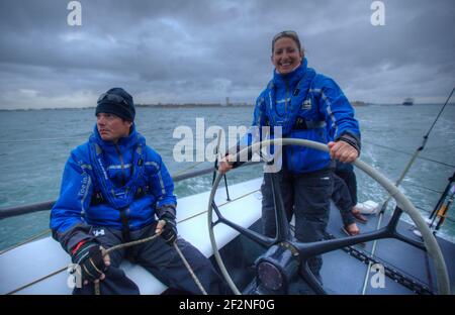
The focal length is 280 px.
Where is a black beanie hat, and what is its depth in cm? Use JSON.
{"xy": [116, 104], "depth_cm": 150.3}
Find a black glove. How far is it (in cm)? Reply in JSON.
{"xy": [90, 260], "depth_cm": 117.3}
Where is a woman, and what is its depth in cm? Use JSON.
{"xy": [310, 122], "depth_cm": 137.0}
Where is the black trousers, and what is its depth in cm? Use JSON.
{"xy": [154, 265], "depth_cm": 142.0}
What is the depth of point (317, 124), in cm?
138.5
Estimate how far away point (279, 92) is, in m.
1.48
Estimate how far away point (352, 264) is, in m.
1.80
